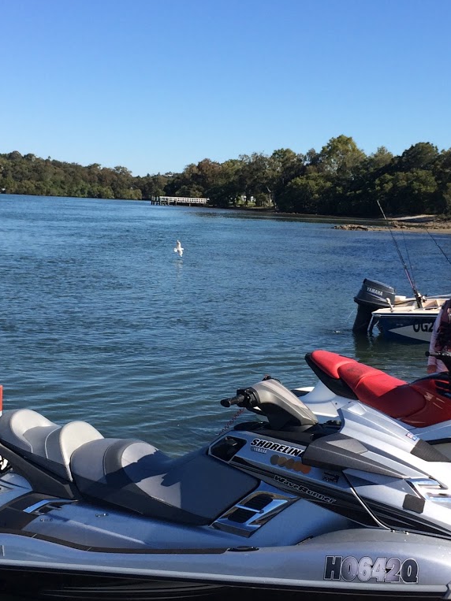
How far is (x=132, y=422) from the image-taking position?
31.1ft

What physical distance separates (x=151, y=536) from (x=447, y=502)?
176 cm

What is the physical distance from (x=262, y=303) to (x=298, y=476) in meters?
17.5

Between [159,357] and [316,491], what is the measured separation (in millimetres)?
9249

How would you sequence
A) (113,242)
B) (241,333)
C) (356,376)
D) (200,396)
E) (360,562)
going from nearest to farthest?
(360,562) < (356,376) < (200,396) < (241,333) < (113,242)

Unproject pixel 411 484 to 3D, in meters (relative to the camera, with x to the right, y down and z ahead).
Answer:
(1.08, 1.08, 4.30)

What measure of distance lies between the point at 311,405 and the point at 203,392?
5220mm

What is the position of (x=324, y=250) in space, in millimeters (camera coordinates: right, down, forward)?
(6419, -3205, 48067)

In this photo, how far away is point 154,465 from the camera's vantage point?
16.0 ft

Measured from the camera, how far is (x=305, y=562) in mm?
4091

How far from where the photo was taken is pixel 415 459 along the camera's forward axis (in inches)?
176

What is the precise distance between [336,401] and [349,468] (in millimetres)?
1871

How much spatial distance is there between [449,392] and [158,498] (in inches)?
134

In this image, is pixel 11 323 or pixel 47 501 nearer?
pixel 47 501

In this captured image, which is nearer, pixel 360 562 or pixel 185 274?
pixel 360 562

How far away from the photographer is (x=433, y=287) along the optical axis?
2919 cm

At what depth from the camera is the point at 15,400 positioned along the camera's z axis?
33.7 feet

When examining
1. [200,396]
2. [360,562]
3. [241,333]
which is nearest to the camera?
[360,562]

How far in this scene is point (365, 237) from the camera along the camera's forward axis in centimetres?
6563

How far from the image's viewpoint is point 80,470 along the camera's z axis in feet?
16.1

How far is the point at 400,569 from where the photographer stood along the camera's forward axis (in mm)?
3964

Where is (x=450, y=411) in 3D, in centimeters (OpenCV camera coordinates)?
(211, 104, 691)

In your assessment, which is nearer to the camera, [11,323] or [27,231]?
[11,323]
